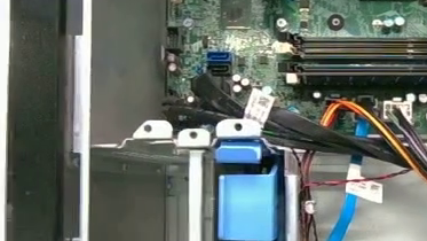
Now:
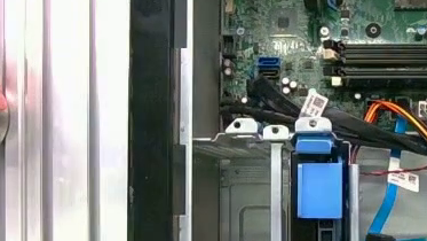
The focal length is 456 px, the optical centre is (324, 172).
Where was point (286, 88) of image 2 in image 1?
[237, 86]
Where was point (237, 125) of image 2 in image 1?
[148, 129]
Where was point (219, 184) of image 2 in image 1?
[165, 192]
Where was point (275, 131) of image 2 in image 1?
[193, 136]
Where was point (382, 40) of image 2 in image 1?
[346, 33]
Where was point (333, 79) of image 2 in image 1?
[288, 76]
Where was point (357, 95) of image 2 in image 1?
[317, 94]
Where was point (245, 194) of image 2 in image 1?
hidden
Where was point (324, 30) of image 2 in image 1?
[281, 21]
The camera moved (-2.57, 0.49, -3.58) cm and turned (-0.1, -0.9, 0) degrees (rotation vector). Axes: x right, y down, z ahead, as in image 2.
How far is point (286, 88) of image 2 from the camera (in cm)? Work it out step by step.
Match in image 1: (237, 86)
Lens distortion: small
Without the rotation = (237, 86) rotated by (0.1, 0.9, 0) degrees = (244, 85)
Shift in x = 244 − 286 = -42 px
Pixels from centre = 244 − 324 = -80 px
Depth = (focal length × move right − pixels from centre × move ahead) ÷ shift = (456 × (-2.57) − (-80) × (-3.58)) ÷ (-42) = (-1171.92 − 286.4) ÷ (-42) = -1458.32 ÷ (-42) = 34.7 cm
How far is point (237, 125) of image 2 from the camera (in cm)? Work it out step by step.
Match in image 1: (148, 129)
Lens distortion: small
Without the rotation = (148, 129) rotated by (0.1, 0.9, 0) degrees = (156, 128)
Shift in x = 156 − 237 = -81 px
Pixels from centre = 156 − 324 = -168 px
Depth = (focal length × move right − pixels from centre × move ahead) ÷ shift = (456 × (-2.57) − (-168) × (-3.58)) ÷ (-81) = (-1171.92 − 601.44) ÷ (-81) = -1773.36 ÷ (-81) = 21.9 cm
